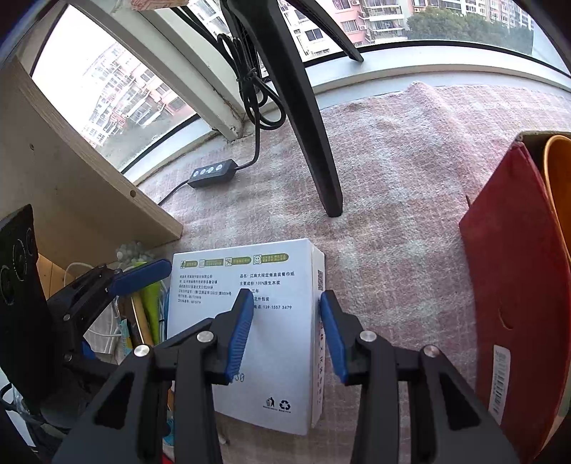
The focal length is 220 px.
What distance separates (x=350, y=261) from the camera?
0.14 meters

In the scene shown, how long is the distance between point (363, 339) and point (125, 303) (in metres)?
0.20

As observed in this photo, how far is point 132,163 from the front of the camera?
0.31m

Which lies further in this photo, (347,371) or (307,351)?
(307,351)

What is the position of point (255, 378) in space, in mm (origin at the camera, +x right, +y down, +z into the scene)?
(-17, 82, 108)

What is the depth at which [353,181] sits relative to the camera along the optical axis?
6.28 inches

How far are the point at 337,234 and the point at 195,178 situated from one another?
166 mm

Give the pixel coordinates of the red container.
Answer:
[518, 285]

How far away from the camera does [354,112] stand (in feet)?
0.58

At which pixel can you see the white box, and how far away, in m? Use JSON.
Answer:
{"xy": [277, 345], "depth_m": 0.110}

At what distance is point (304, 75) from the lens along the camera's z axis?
92 millimetres

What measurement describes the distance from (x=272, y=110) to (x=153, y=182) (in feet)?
0.70

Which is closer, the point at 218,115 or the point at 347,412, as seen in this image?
the point at 347,412

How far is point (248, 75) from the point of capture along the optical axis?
0.355 ft

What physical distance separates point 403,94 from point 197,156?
0.832ft

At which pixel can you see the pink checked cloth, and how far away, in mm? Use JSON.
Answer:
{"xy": [393, 178], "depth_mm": 146}

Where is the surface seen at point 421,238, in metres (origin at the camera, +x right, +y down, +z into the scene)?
(0.090, 0.001, 0.126)

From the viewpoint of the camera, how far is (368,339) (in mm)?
76

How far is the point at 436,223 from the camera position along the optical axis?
124mm

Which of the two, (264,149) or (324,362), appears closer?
(324,362)
